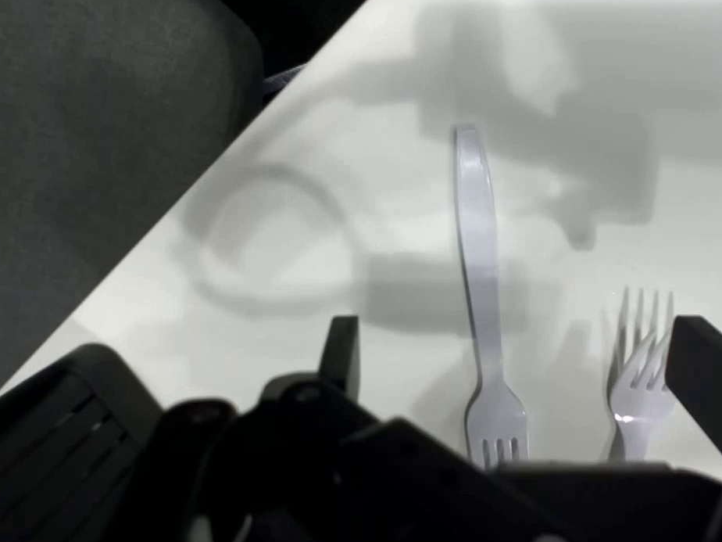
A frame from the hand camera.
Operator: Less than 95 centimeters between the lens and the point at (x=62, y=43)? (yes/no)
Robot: yes
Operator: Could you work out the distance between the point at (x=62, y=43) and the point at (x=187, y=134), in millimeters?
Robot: approximately 121 millimeters
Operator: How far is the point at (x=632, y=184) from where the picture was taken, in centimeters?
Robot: approximately 19.9 centimeters
